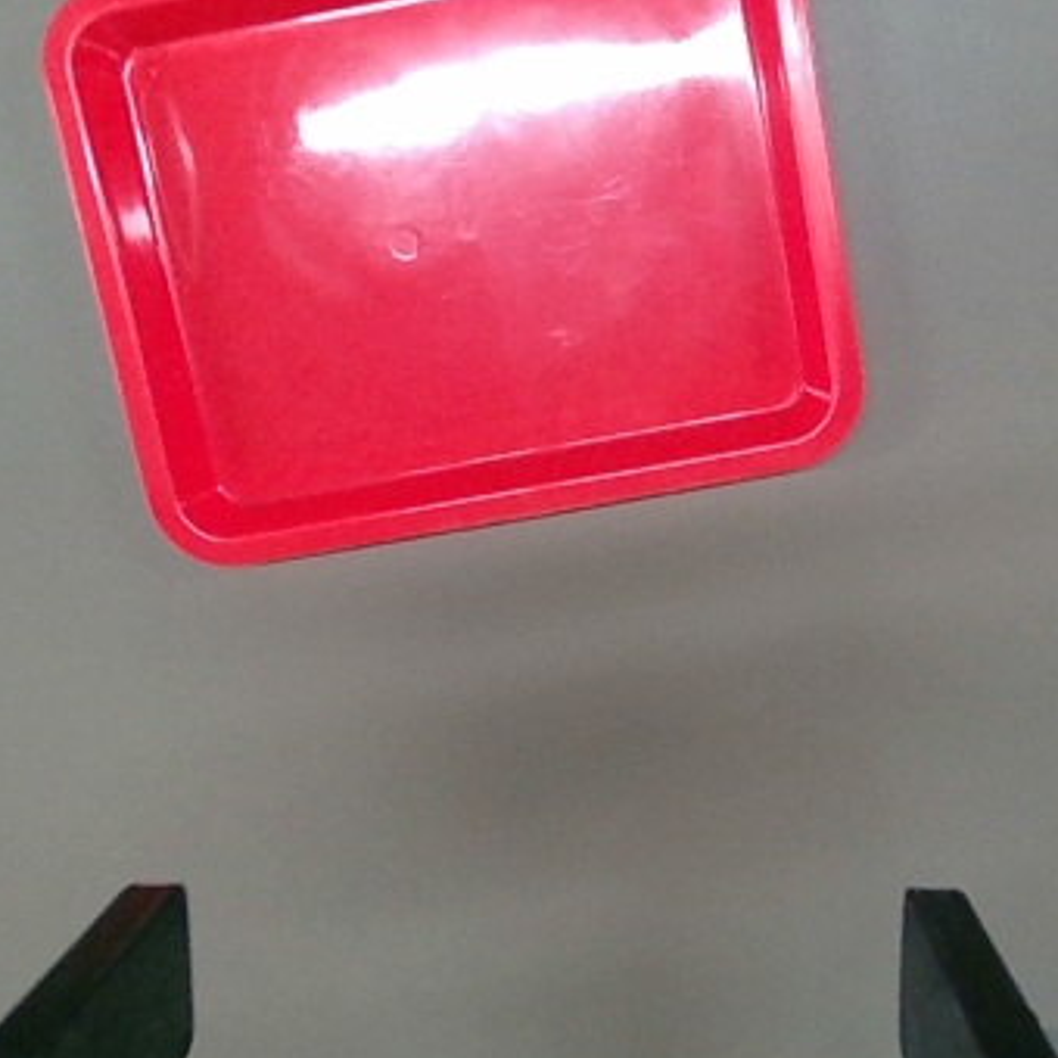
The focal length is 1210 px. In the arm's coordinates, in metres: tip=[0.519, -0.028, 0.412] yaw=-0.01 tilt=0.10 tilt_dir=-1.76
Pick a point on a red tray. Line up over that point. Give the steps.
Red tray: pixel (462, 203)
Spot straight below the gripper: (620, 423)
Gap right in the picture ≈ -0.070 m
Gap up in the picture ≈ 0.104 m
Picture right, in the arm's axes = (cos(yaw), sin(yaw)) = (cos(-0.01), sin(-0.01)) = (1.000, -0.010)
Picture up, in the arm's axes = (-sin(yaw), cos(yaw)) = (0.010, 1.000)
Move = gap right × picture right + gap up × picture up = -0.070 × (1.000, -0.010) + 0.104 × (0.010, 1.000) = (-0.069, 0.105) m
Goal = tip + move = (0.519, -0.028) + (-0.069, 0.105) = (0.450, 0.077) m
Distance to move = √((-0.069)² + 0.105²) = 0.126 m
Lined up before the move (within 0.02 m)? 0.126 ≥ 0.02, so no
